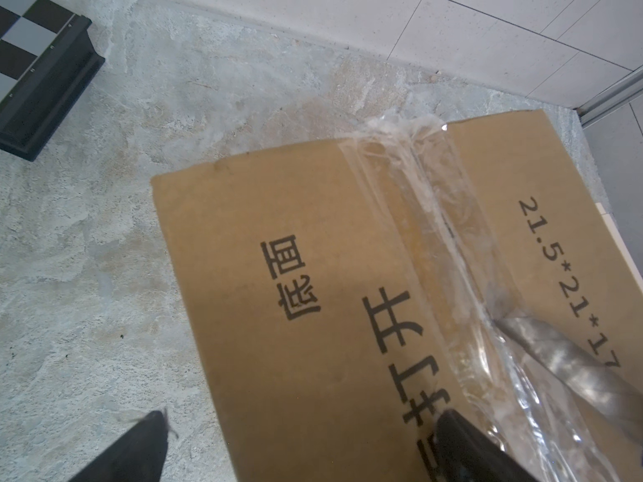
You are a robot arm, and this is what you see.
1. In terms of the image's left and right, which way does the box at pixel [484, 239] go to reach the blade at pixel [619, 402]?
right
2. Does a forward move of 4cm take the gripper's fingertips past the box at pixel [484, 239]? Answer yes or no.
no
3. With the blade at pixel [619, 402] as the fixed target, is the box at pixel [484, 239] moved down or up in the image?
down
